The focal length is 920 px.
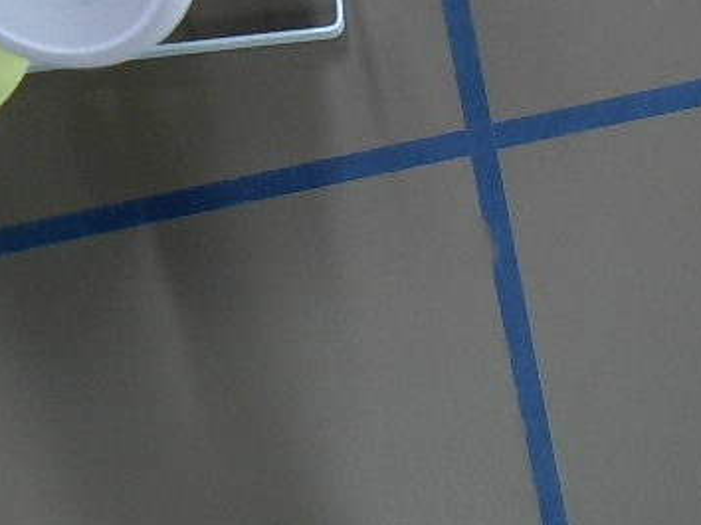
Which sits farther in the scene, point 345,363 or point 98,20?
point 345,363

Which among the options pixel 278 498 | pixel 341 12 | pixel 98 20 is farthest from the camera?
pixel 278 498

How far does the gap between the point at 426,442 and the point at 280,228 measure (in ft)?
0.325

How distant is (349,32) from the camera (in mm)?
337

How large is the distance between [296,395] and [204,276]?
0.186 ft

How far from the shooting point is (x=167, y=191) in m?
0.345

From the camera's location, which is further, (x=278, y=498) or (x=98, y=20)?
(x=278, y=498)

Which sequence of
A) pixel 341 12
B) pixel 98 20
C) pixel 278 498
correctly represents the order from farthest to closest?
pixel 278 498 > pixel 341 12 > pixel 98 20

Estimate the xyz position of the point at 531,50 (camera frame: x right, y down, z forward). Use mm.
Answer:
(66, -78, 335)

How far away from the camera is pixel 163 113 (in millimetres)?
343

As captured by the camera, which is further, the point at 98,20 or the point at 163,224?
the point at 163,224

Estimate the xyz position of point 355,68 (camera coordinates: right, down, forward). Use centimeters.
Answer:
(0.2, -7.1, 33.8)

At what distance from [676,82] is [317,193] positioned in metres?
0.138

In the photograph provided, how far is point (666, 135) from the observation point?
33.6 cm

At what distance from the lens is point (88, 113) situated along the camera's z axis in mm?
344

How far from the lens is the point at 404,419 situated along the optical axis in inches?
13.73

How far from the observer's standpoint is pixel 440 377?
13.66 inches

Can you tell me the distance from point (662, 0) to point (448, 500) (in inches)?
8.00

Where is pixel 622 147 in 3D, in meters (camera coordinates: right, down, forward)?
(0.101, -0.043, 0.337)

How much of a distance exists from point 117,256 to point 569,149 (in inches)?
6.82

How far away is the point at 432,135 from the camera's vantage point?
339 millimetres

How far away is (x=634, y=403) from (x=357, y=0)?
7.20 inches

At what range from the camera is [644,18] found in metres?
0.332
